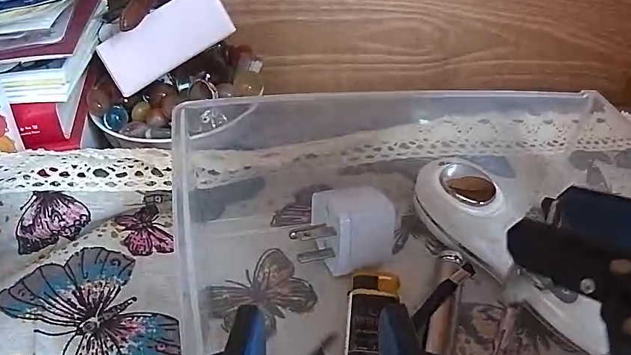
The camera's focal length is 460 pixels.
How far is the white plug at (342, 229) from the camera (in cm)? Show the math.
Actual size: about 4.1 cm
Opposite edges: (338, 188), (348, 274)
Apparent size = sqrt((348 - 338)^2 + (274 - 188)^2) = 87 px
Distance = focal length * actual size / apparent size = 460 * 4.1 / 87 = 21.7 cm
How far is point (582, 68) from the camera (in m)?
0.401
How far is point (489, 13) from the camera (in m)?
0.340
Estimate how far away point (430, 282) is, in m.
0.226
